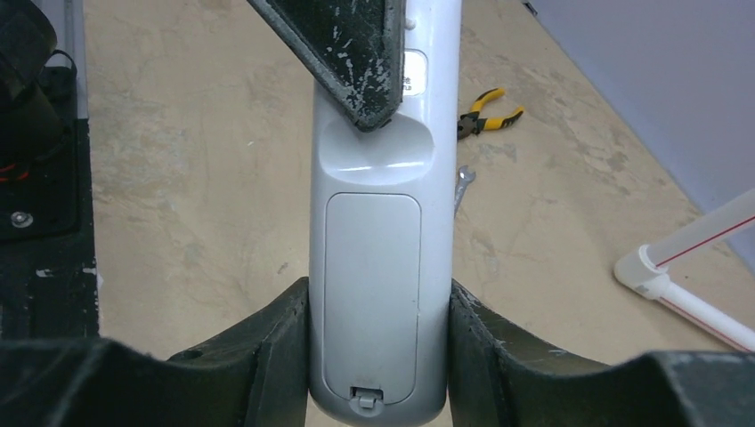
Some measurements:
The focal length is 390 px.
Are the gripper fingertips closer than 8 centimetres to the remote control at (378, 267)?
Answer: Yes
